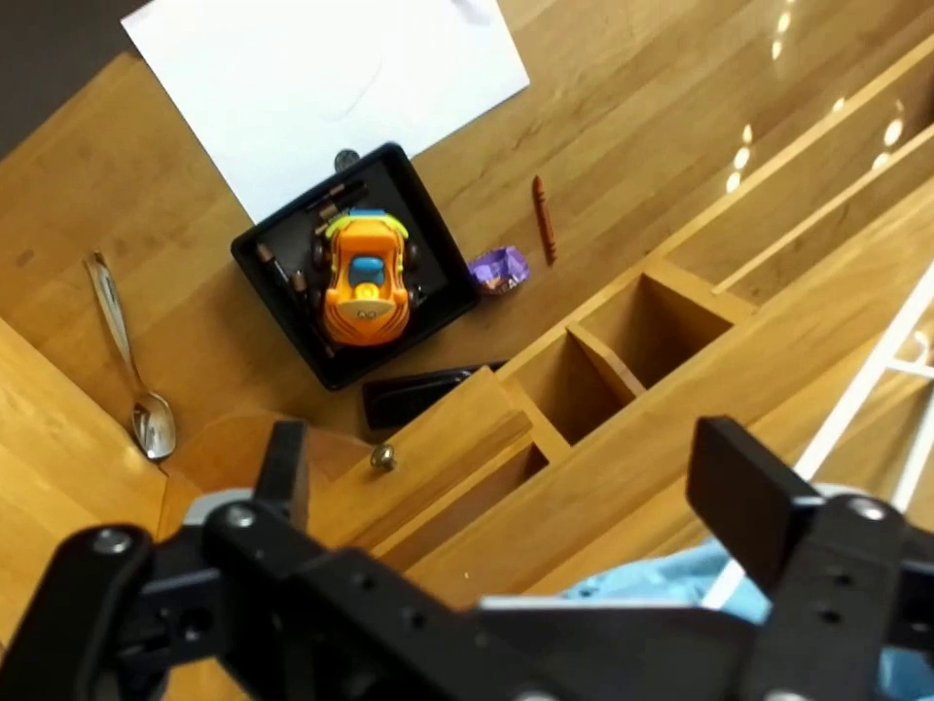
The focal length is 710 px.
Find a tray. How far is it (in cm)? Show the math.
Location: (439, 247)
Endpoints: (277, 322), (441, 216)
Size in the image = √((441 − 277)² + (322 − 216)²) = 195 px
Physical size ≈ 17.7 cm
Depth = focal length × physical size ÷ size in the image = 710 × 17.7 ÷ 195 = 64.4 cm
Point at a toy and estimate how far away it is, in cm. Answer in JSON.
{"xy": [366, 293], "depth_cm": 62.3}
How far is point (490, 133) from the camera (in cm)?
65.8
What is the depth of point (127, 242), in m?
0.64
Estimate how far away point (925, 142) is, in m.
0.46
